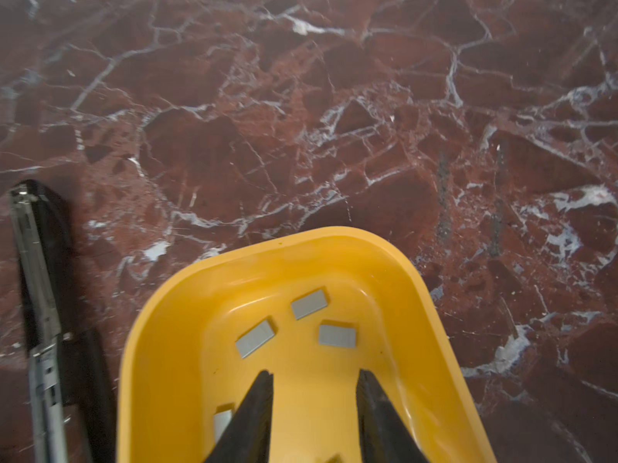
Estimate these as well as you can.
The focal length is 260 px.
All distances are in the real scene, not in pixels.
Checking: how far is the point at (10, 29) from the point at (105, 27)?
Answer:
13.1 cm
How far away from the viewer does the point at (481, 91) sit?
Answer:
27.2 cm
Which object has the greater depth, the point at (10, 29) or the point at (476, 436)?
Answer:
the point at (10, 29)
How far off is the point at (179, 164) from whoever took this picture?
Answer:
25.9 cm
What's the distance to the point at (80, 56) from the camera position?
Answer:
32.4 cm
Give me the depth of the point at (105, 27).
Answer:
34.1 cm
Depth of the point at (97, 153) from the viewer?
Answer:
27.0 cm
